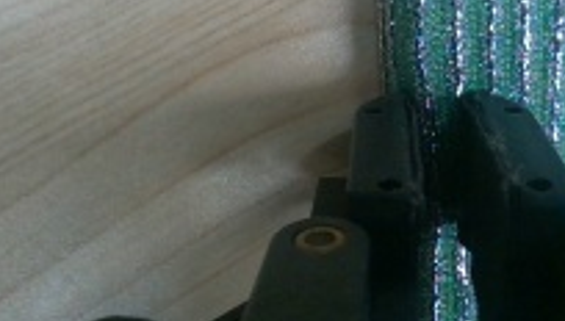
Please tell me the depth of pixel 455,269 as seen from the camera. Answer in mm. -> Around 97 millimeters.
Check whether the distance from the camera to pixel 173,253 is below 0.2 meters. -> yes
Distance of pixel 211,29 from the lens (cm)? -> Around 10.5 centimeters.
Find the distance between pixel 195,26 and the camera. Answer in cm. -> It's about 10.5 centimeters away.
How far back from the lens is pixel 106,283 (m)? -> Estimated at 0.113 meters.
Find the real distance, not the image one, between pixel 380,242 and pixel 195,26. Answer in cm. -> I get 5.2 centimeters.
